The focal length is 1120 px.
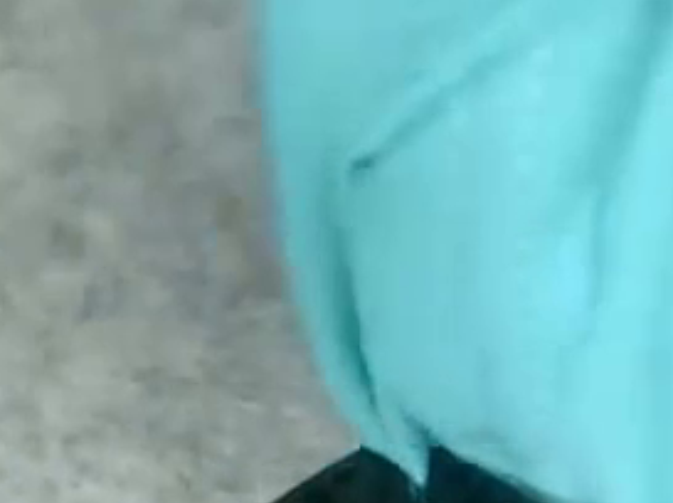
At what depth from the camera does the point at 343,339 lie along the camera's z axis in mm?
125

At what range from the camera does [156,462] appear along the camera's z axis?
0.459 feet

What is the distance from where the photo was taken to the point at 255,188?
0.120m

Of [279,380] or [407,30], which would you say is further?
[279,380]

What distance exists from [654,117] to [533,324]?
25 millimetres

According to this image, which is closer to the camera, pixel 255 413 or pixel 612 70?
pixel 612 70

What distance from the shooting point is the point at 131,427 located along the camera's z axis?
0.138m

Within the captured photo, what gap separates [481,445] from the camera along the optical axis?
0.123m

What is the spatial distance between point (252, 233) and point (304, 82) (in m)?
0.019

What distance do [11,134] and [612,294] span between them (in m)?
0.065

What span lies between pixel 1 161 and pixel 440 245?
0.048 meters

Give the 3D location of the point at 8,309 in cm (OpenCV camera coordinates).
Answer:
(-3.7, 0.7, 13.4)

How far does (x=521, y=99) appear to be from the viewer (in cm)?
10.8

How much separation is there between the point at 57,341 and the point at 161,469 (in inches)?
0.80

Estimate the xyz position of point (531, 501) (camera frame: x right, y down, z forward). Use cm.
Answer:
(2.1, 2.7, 11.8)

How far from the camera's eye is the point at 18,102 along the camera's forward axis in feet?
0.400

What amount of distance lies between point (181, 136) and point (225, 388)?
31mm

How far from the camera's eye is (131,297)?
130 mm

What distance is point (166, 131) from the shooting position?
0.392 ft

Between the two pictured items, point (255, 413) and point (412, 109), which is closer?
point (412, 109)

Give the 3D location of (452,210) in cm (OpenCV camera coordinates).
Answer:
(1.2, -0.4, 11.4)
